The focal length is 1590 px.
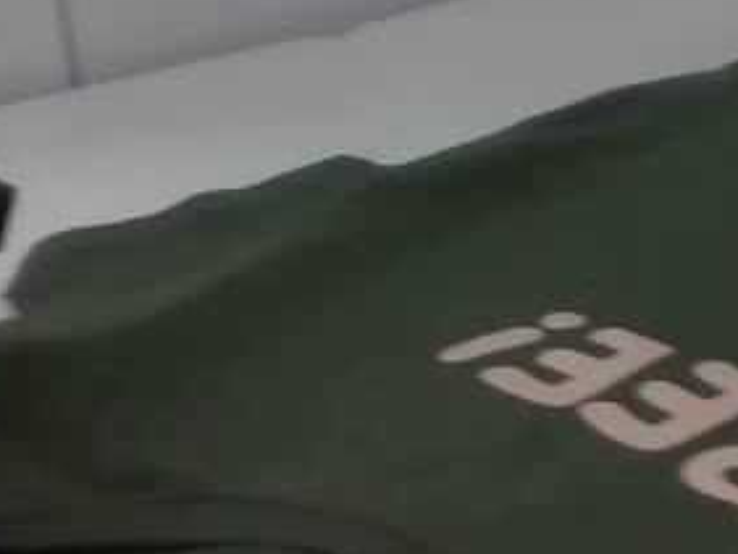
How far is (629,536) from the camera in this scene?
387 millimetres

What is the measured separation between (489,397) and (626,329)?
0.06 m

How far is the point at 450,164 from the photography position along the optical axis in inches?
25.75

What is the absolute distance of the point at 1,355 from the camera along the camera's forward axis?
52.6 centimetres

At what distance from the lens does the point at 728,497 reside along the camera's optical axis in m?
0.40

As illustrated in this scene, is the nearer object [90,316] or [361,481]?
[361,481]

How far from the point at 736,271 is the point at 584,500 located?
16.0 centimetres

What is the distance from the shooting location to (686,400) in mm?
452

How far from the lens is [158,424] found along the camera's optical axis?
474mm

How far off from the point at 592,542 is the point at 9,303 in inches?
11.37

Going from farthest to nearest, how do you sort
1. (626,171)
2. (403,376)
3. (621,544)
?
1. (626,171)
2. (403,376)
3. (621,544)

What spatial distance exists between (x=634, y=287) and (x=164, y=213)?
211 mm

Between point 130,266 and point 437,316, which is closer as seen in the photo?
point 437,316

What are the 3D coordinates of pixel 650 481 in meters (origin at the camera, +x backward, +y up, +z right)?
(-0.411, -0.052, 0.072)

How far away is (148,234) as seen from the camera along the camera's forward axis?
62.9cm

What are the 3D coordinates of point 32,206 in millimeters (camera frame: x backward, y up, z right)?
(-717, 32, -151)

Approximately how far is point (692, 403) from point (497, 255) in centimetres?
13.7

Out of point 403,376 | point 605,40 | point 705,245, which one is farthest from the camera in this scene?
point 605,40

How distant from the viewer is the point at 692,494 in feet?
1.32

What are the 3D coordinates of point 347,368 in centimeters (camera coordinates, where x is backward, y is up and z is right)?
(-49.7, -2.9, -0.7)

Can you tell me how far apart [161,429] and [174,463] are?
2.4cm

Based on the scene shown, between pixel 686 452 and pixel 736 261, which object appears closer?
pixel 686 452

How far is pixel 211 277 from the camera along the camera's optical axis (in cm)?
57.3
